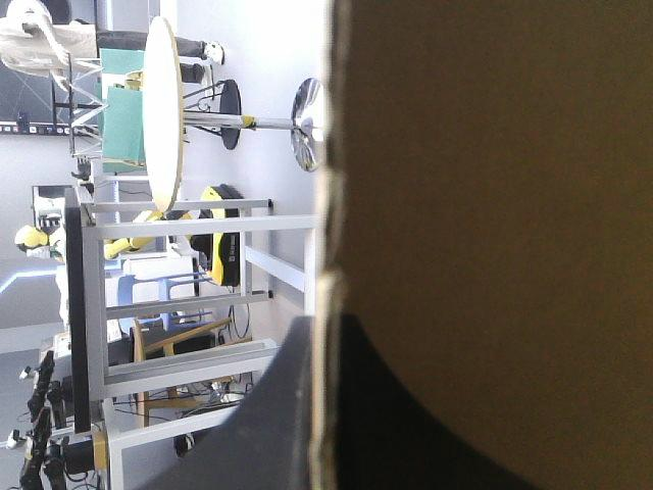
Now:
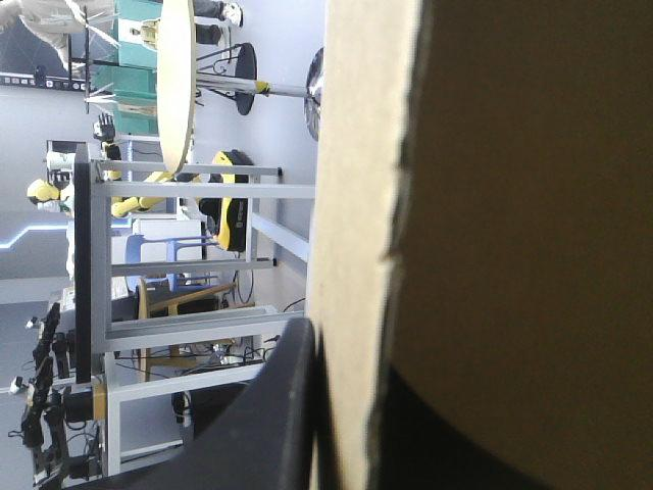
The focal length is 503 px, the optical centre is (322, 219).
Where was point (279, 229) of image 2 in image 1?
[272, 260]
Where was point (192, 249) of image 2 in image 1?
[184, 286]
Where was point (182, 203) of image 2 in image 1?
[171, 241]
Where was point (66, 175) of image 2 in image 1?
[55, 220]
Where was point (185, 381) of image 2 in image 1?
[186, 423]
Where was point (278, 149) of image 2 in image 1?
[266, 181]
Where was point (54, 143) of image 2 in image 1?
[40, 188]
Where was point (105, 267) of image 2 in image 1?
[100, 311]
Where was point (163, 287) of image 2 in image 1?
[157, 327]
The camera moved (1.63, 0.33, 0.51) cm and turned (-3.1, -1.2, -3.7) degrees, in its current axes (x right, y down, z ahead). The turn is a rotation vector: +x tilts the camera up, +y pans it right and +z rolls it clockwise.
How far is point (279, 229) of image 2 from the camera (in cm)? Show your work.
Match in image 1: (272, 260)
Lens distortion: small
Corrected for the turn = (272, 260) rotated by (3.1, 1.2, 3.7) degrees = (281, 230)
Disparity in x = 281 - 279 = 2 px, too small to triangulate
Depth: about 276.5 cm
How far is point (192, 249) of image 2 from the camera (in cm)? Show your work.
Match in image 1: (184, 286)
Lens distortion: small
Corrected for the turn = (184, 286) rotated by (3.1, 1.2, 3.7) degrees = (193, 250)
Disparity in x = 193 - 192 = 1 px, too small to triangulate
Depth: about 412.2 cm
